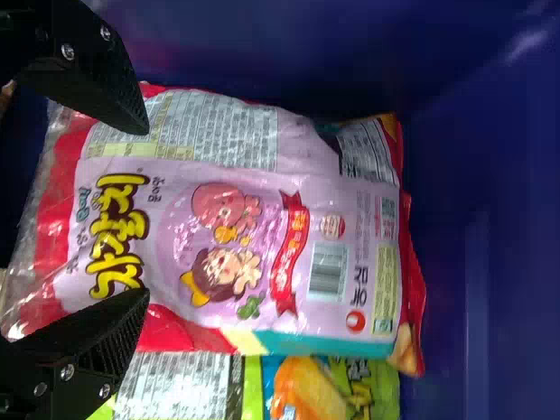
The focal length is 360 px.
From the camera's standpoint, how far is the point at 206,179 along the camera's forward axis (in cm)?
18.8

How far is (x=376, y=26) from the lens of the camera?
0.19 metres

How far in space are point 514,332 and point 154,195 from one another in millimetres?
188

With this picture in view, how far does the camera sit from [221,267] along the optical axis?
180mm

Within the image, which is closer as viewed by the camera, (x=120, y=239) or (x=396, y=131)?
(x=120, y=239)

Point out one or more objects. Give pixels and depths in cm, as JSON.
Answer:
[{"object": "pink bag", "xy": [353, 228], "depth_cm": 19.5}, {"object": "green bag", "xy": [379, 401], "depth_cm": 22.5}]

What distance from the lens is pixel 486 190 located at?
0.19 metres

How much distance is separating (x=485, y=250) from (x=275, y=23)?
0.553 feet

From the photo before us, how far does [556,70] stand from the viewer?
0.16 metres

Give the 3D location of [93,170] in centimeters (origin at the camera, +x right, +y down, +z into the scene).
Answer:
(-9.6, -2.1, 18.4)

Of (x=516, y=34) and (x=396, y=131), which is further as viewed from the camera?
(x=396, y=131)

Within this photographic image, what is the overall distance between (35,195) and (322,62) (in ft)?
0.59

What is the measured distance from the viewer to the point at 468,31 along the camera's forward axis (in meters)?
0.18

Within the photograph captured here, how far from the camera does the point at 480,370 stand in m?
0.18

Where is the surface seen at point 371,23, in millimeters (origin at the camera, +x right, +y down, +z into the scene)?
(49, -100, 189)

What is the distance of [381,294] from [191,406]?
0.387 ft

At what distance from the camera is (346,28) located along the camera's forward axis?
0.637 feet
